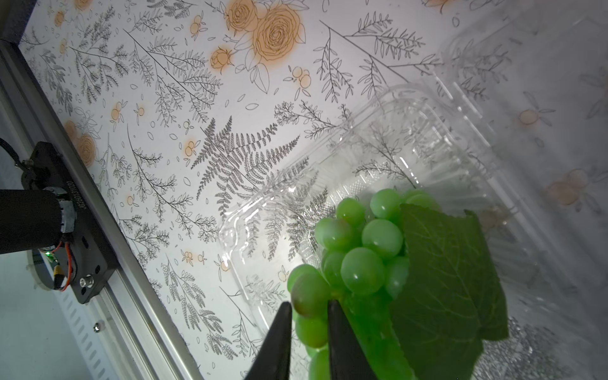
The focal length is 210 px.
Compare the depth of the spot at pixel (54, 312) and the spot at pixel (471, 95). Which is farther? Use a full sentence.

Between the spot at pixel (54, 312) and the spot at pixel (471, 95), the more distant from the lens is the spot at pixel (54, 312).

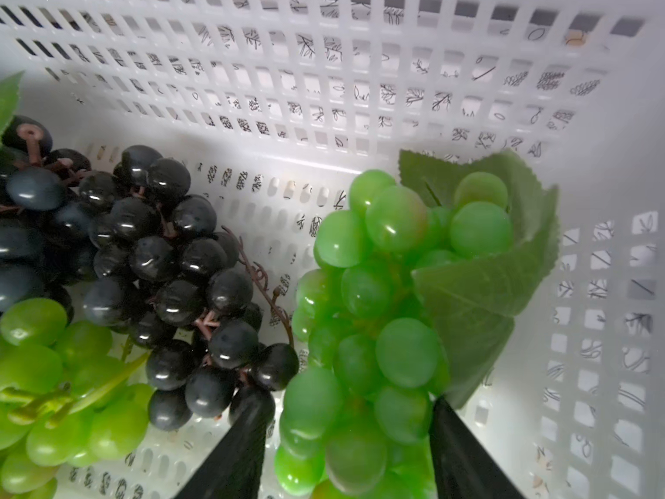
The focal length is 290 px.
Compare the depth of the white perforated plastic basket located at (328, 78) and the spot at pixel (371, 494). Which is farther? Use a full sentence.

Between the white perforated plastic basket located at (328, 78) and the spot at pixel (371, 494), the more distant from the lens is the white perforated plastic basket located at (328, 78).

